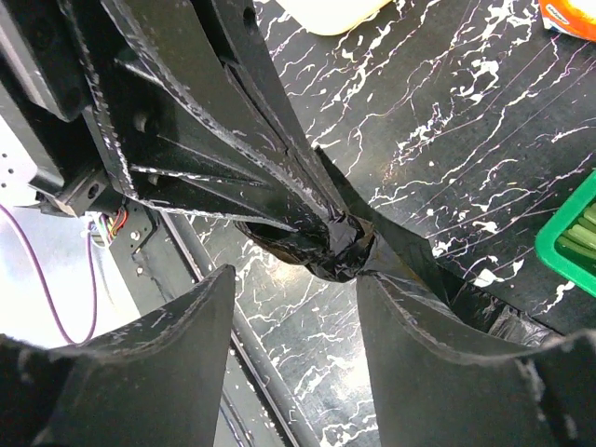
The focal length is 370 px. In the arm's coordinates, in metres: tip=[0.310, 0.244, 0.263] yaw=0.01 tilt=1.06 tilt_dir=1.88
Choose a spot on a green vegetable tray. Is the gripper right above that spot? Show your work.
Green vegetable tray: pixel (570, 258)
Spot straight below the gripper: (416, 271)
Error right in the image ≈ 0.123 m
Error up in the image ≈ 0.009 m
Image right, in the arm's axes = (cos(yaw), sin(yaw)) = (cos(0.01), sin(0.01)) = (1.000, 0.010)
Image up, in the arm's axes = (-sin(yaw), cos(yaw)) = (-0.010, 1.000)
Move = error right × image right + error up × image up = 0.123 × (1.000, 0.010) + 0.009 × (-0.010, 1.000) = (0.123, 0.010) m
Target = tip + move = (0.310, 0.244) + (0.123, 0.010) = (0.433, 0.254) m
Length of the move = √(0.123² + 0.010²) = 0.123 m
Lined up (within 0.02 m)? 0.123 ≥ 0.02, so no
